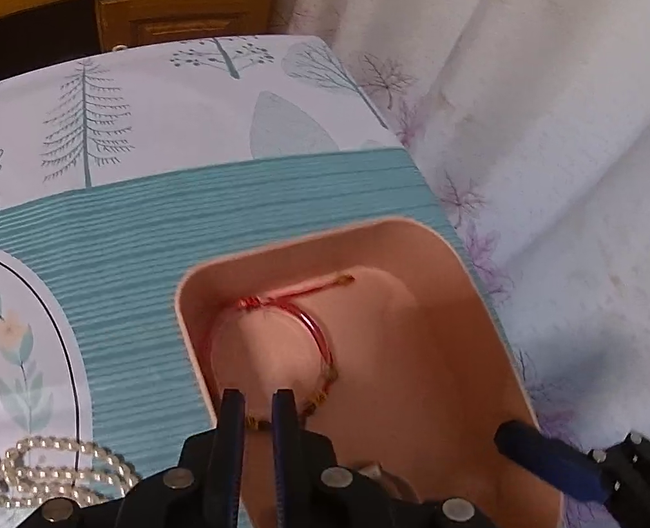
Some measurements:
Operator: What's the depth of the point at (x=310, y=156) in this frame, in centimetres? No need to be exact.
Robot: 25
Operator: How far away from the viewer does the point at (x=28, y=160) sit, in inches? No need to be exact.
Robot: 8
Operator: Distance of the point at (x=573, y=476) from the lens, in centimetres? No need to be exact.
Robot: 12
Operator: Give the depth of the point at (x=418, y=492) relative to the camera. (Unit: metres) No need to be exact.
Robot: 0.17
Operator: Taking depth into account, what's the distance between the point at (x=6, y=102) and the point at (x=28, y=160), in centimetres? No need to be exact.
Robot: 8
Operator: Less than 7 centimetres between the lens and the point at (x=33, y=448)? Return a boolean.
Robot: False
